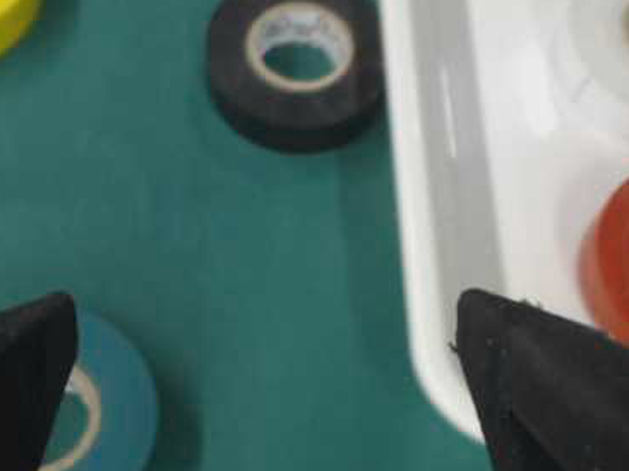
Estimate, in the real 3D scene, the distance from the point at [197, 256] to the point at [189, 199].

2.2 cm.

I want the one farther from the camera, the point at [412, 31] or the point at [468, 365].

The point at [412, 31].

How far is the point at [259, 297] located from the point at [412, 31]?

9.9 cm.

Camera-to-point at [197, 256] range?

36.7 cm.

